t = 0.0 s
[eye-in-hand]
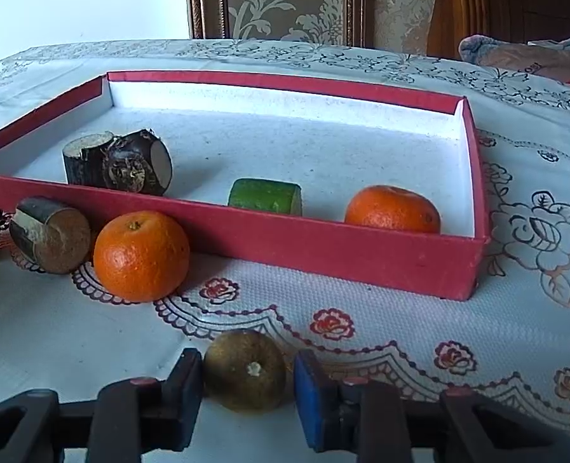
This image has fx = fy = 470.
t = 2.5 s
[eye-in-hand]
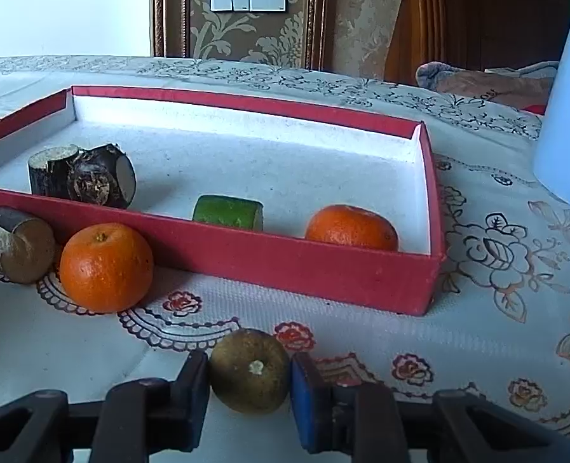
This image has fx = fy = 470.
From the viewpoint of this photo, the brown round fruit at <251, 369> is 13.0 cm away.
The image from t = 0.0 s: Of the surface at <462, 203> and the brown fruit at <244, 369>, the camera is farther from the surface at <462, 203>.
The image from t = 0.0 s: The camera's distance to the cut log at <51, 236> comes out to 20.4 cm.
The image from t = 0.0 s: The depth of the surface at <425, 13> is 115.1 cm.
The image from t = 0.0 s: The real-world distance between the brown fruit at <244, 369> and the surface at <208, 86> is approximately 30.2 cm.
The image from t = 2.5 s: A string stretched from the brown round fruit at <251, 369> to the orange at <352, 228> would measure 10.2 cm.
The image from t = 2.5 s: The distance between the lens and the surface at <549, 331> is 20.8 cm.
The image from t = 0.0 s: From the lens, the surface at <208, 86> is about 38.1 cm away.
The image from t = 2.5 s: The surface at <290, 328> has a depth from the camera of 20.2 cm.
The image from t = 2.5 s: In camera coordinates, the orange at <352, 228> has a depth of 21.5 cm.
